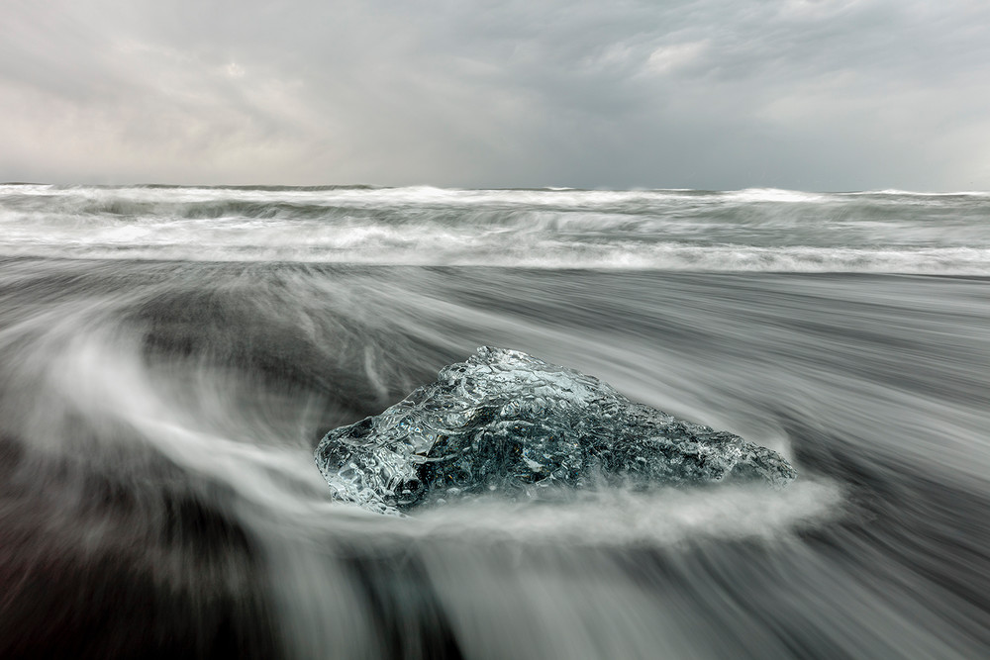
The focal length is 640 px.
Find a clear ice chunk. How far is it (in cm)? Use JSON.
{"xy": [526, 441], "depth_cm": 122.2}
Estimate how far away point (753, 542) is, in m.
1.114
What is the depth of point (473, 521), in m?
1.160
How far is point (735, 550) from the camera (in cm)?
110.2
